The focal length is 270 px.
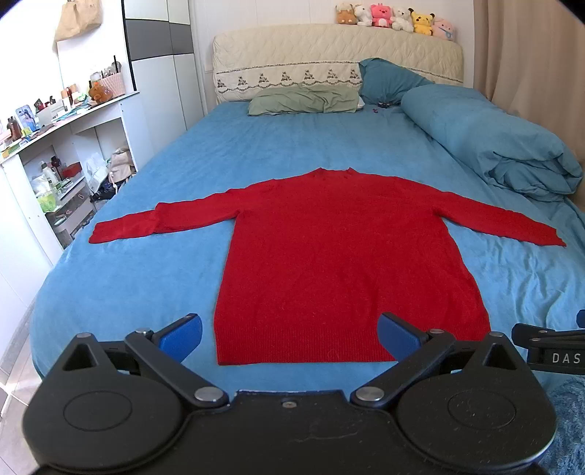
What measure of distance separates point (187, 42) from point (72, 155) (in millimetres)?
1023

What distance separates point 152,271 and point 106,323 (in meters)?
0.08

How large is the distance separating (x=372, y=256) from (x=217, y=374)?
7.43 inches

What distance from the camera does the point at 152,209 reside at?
1.195 feet

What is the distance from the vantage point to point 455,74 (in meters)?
1.10

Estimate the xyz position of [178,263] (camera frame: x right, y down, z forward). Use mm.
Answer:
(-121, 8, 272)

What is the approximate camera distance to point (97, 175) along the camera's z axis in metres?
1.03

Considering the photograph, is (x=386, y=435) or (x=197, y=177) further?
(x=197, y=177)

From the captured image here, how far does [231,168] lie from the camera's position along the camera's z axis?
1.537ft

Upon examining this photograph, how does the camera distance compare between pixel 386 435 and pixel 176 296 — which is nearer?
pixel 386 435

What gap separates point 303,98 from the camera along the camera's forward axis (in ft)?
2.88

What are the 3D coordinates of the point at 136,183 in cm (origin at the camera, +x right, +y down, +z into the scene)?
(-28.9, -13.6, 43.6)

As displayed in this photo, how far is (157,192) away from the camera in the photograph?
0.40 metres

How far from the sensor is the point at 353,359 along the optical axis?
0.624ft

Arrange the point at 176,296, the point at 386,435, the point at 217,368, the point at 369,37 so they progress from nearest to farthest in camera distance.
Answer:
the point at 386,435 → the point at 217,368 → the point at 176,296 → the point at 369,37

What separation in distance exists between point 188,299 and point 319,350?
0.13 m

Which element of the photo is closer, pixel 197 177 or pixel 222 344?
pixel 222 344

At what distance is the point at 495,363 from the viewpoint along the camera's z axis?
72 millimetres

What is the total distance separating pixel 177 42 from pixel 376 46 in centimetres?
115.9

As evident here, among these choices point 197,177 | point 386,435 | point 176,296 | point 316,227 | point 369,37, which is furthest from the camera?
point 369,37

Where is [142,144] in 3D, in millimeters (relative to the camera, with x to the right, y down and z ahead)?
(-684, -512, 1035)

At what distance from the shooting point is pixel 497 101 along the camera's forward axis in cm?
81.8
